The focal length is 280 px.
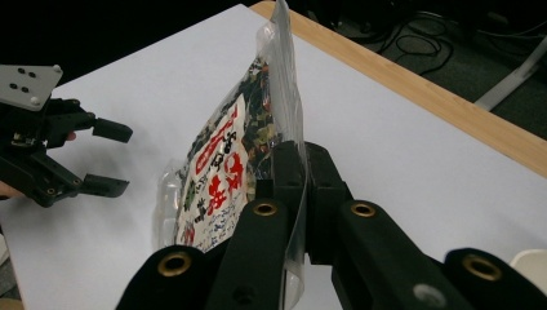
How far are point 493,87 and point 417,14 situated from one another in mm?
628

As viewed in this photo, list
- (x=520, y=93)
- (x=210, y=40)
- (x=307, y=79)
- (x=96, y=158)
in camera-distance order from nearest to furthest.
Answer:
(x=96, y=158) → (x=307, y=79) → (x=210, y=40) → (x=520, y=93)

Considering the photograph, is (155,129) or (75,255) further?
(155,129)

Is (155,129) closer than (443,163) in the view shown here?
No

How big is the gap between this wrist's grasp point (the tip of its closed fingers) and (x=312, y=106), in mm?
300

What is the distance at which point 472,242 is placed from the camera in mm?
283

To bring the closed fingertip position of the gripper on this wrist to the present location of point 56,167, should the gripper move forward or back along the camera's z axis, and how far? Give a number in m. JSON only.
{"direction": "forward", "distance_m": 0.144}

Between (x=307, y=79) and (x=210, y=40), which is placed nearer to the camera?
(x=307, y=79)

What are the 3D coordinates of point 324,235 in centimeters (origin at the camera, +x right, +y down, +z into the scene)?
(1.5, 2.3, 8.1)

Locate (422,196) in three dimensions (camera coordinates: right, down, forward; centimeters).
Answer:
(16.8, 4.7, 31.3)

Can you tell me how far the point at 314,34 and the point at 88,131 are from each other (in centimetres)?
41.5

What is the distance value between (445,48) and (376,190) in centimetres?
150.2

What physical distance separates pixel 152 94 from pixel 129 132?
110mm

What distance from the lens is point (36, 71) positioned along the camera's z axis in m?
0.238

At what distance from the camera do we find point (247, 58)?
0.468m

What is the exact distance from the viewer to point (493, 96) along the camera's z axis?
1215 mm

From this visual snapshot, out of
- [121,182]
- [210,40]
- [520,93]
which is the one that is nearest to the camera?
[121,182]

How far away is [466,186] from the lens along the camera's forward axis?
318 millimetres

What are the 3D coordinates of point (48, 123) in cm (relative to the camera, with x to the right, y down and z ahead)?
(-22.4, -3.1, 27.7)

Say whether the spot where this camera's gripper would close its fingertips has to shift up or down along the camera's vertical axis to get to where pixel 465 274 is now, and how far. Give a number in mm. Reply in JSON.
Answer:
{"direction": "down", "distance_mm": 17}

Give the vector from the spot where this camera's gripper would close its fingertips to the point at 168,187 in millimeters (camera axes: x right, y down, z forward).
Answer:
(-132, 33, 218)

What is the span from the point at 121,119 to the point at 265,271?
0.420 m

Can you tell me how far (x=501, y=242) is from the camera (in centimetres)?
28.2

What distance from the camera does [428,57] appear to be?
1416 millimetres

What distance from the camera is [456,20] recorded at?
1478mm

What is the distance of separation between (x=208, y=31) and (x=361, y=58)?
283 mm

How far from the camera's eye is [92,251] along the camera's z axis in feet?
0.975
